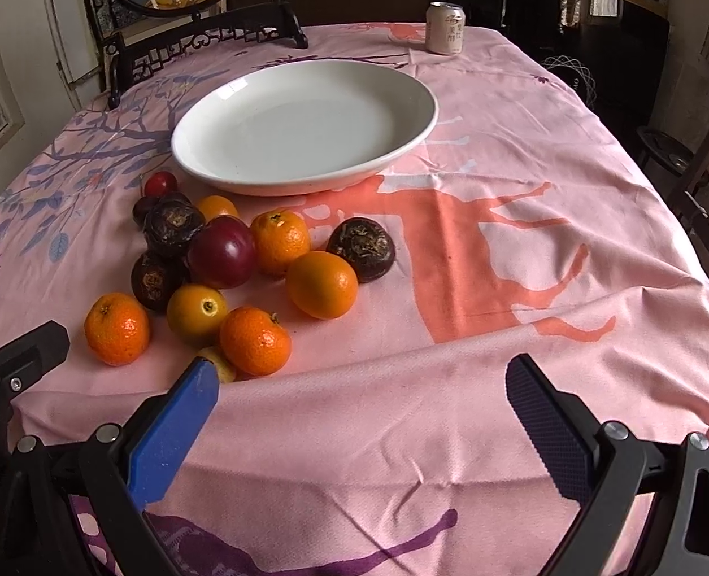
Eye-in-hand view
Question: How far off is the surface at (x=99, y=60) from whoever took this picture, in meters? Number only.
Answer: 1.008

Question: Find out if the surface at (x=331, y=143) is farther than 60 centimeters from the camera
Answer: no

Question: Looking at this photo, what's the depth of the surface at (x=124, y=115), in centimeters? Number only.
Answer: 41.3

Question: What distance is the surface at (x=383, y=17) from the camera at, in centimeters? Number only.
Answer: 95.3

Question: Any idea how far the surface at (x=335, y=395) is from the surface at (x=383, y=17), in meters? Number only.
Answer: 1.284

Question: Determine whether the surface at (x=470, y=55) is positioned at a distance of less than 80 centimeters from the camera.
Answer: yes

